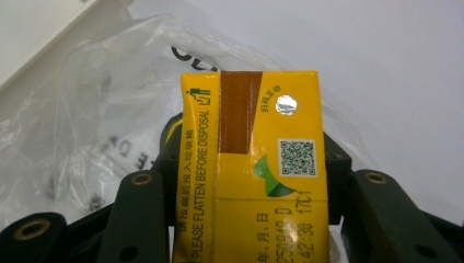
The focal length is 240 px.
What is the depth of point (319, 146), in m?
0.07
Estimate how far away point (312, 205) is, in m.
0.07
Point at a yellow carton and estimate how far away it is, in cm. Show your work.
Position in the image: (252, 208)
Endpoints: (180, 167), (324, 167)
Size in pixels = 324 − 180 = 144 px
Real size ≈ 4.4 cm
Distance from the camera = focal length × real size ÷ size in pixels = 240 × 4.4 ÷ 144 = 7.3 cm
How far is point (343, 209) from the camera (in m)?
0.08
